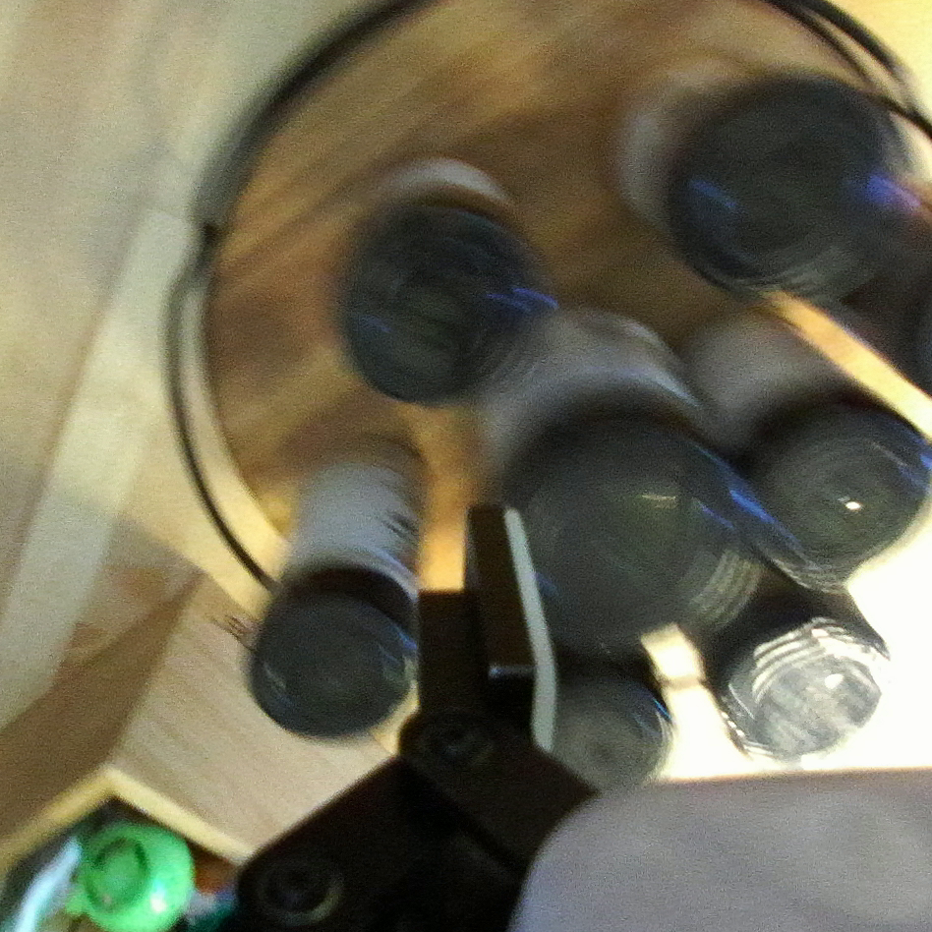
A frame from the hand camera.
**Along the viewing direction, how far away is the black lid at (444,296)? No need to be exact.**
I'd say 21 cm.

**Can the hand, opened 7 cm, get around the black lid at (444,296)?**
yes

